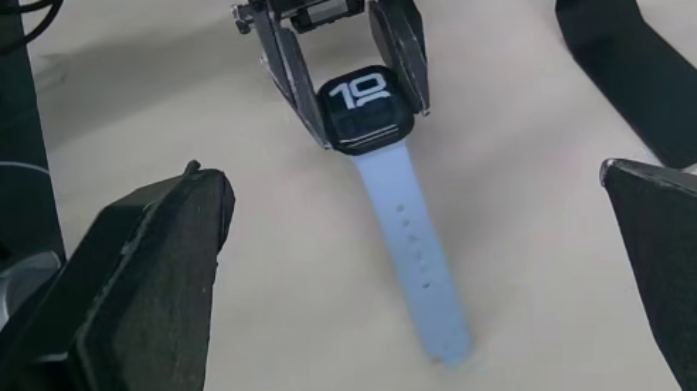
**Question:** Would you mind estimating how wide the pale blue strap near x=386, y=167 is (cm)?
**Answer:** 1.9 centimetres

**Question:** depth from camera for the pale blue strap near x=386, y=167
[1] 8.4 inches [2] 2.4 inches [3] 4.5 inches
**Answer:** 1

